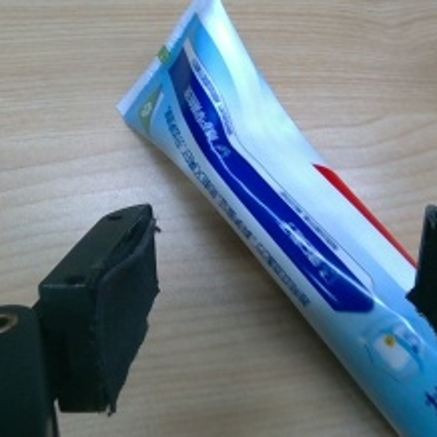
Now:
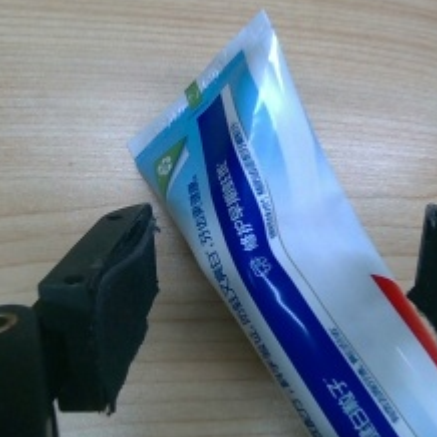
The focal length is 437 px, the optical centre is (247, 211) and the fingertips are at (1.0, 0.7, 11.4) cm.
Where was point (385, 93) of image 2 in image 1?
[318, 52]
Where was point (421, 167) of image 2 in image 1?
[354, 103]
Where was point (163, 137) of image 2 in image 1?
[144, 92]
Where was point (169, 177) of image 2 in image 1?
[150, 115]
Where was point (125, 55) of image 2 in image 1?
[110, 44]
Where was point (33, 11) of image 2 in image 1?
[35, 19]
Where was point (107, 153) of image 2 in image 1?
[100, 115]
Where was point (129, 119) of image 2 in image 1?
[115, 88]
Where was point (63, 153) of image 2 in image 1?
[65, 118]
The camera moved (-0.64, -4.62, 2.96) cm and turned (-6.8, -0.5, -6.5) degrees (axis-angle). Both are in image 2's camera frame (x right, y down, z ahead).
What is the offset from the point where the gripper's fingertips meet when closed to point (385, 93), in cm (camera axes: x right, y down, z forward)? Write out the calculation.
Same point in image 1: (318, 52)
Lens distortion: small
Corrected for the turn = (318, 52) rotated by (6.8, 0.5, 6.5) degrees = (347, 0)
Shift in y = 0 - 93 = -93 px
Pixels from centre = 0 - 211 = -211 px
Depth = (focal length * move down - pixels from centre * move ahead) / shift = (437 * (-4.62) - (-211) * 2.96) / (-93) = (-2018.94 - (-624.56)) / (-93) = -1394.38 / (-93) = 15.0 cm
Right of the camera = (x - centre x) * depth / focal length = (385 - 247) * 15.0 / 437 = 4.7 cm
Down from the camera = (y - centre y) * depth / focal length = (93 - 211) * 15.0 / 437 = -4.1 cm
Offset = (right, down, depth) - fingertips = (4.7, -4.1, 15.0) - (1.0, 0.7, 11.4) = (3.7, -4.8, 3.6) cm
Would the fingertips close on that exact spot? no
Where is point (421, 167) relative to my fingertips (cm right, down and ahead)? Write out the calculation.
Same point in image 1: (354, 103)
Lens distortion: small
Corrected for the turn = (354, 103) rotated by (6.8, 0.5, 6.5) degrees = (377, 60)
Shift in y = 60 - 167 = -107 px
Pixels from centre = 60 - 211 = -151 px
Depth = (focal length * move down - pixels from centre * move ahead) / shift = (437 * (-4.62) - (-151) * 2.96) / (-107) = (-2018.94 - (-446.96)) / (-107) = -1571.98 / (-107) = 14.7 cm
Right of the camera = (x - centre x) * depth / focal length = (421 - 247) * 14.7 / 437 = 5.9 cm
Down from the camera = (y - centre y) * depth / focal length = (167 - 211) * 14.7 / 437 = -1.5 cm
Offset = (right, down, depth) - fingertips = (5.9, -1.5, 14.7) - (1.0, 0.7, 11.4) = (4.9, -2.2, 3.3) cm
Would the fingertips close on that exact spot? no
